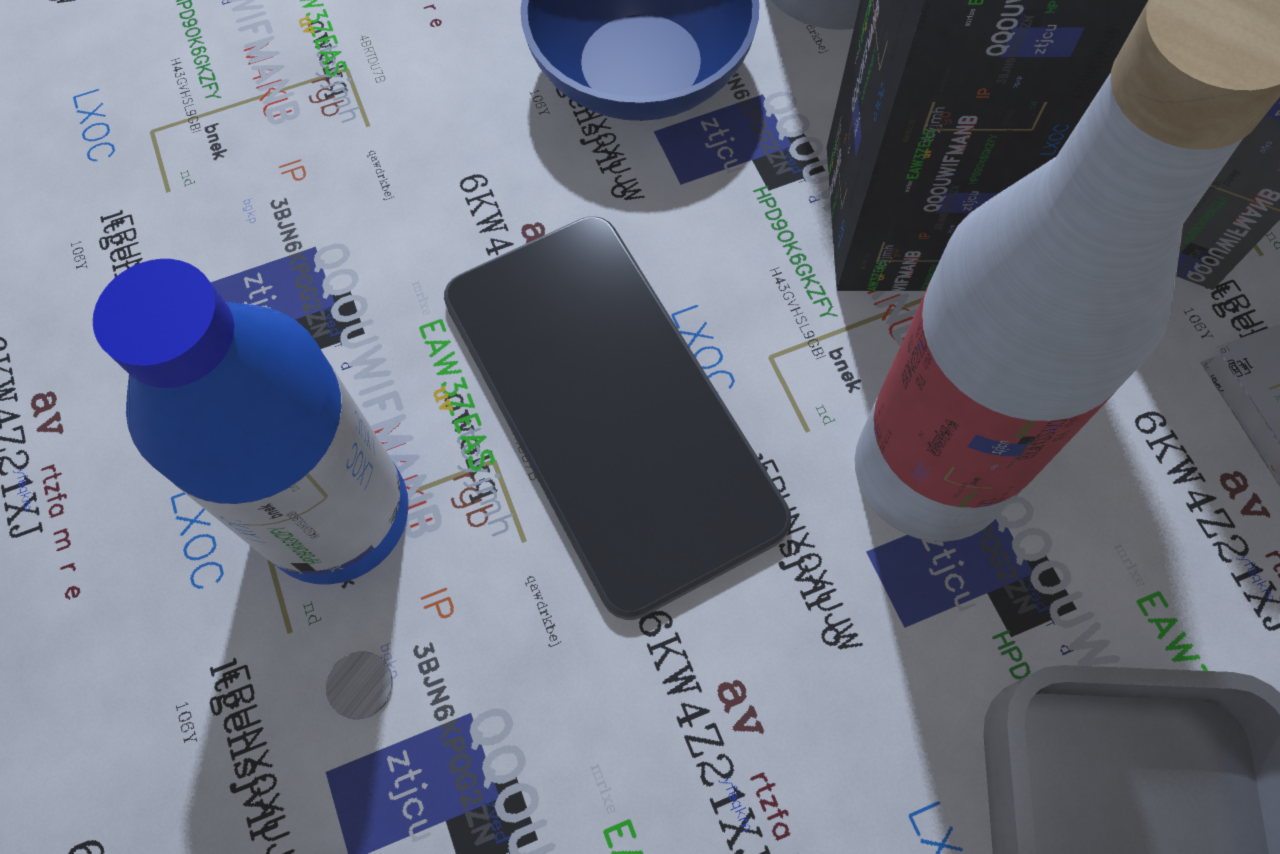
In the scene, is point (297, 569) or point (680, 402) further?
point (680, 402)

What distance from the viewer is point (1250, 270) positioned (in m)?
0.441

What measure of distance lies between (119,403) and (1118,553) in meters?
0.392

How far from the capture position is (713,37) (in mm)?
482

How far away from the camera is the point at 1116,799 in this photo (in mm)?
359

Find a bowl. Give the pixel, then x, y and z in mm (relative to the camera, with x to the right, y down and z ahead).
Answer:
(639, 51), at (0, -172, 486)

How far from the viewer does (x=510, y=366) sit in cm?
42.0

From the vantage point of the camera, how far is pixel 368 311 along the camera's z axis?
44.0 cm

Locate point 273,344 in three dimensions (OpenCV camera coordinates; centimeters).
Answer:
(-10.1, -2.3, 29.2)

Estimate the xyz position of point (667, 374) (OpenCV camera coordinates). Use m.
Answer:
(0.011, -0.021, 0.418)

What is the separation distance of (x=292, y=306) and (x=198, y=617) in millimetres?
132

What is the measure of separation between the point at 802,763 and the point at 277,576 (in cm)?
20.3

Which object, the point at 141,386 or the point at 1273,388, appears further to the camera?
the point at 1273,388

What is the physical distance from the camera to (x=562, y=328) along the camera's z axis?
426 millimetres

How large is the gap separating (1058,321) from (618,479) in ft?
0.611

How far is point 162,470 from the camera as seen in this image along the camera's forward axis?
0.970 feet

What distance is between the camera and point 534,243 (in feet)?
1.450

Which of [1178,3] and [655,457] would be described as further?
[655,457]
